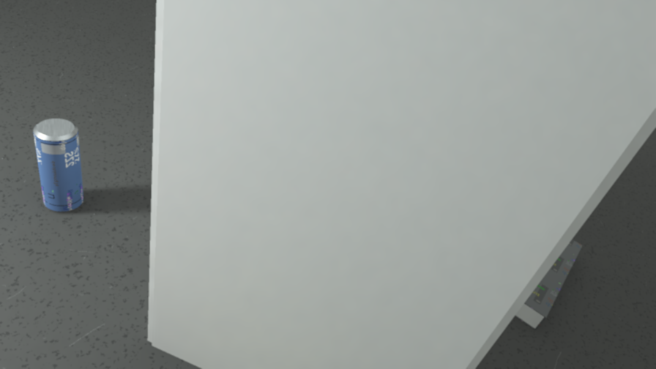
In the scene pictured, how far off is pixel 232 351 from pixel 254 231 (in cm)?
18.4

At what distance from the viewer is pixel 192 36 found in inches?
13.64

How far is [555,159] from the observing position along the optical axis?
1.023 ft

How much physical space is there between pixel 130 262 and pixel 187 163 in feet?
1.079

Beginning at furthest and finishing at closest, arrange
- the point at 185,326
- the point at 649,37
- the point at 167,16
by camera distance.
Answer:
the point at 185,326 → the point at 167,16 → the point at 649,37

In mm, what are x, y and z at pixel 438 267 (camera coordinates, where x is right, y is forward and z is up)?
(88, 387, -67)

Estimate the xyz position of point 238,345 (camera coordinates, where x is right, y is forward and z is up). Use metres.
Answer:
(-0.098, 0.527, -0.176)

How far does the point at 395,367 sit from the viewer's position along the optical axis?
1.530 feet

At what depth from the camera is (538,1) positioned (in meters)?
0.268

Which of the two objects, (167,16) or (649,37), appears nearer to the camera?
(649,37)

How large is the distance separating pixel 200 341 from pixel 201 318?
0.042m

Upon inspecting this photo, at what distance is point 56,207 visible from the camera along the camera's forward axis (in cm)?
70.3

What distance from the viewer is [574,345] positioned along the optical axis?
0.749 meters

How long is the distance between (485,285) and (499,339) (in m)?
0.396

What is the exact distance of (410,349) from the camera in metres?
0.447

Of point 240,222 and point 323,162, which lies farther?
point 240,222

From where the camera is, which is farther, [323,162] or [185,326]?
[185,326]

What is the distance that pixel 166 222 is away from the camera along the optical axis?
45.9 cm

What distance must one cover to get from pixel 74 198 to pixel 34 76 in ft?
1.394

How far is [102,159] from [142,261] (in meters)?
0.247

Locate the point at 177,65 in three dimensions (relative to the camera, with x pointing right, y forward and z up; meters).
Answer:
(-0.113, 0.363, 0.090)

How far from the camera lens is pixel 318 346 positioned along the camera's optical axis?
48.6 cm

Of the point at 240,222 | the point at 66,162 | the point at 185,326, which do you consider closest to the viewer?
the point at 240,222
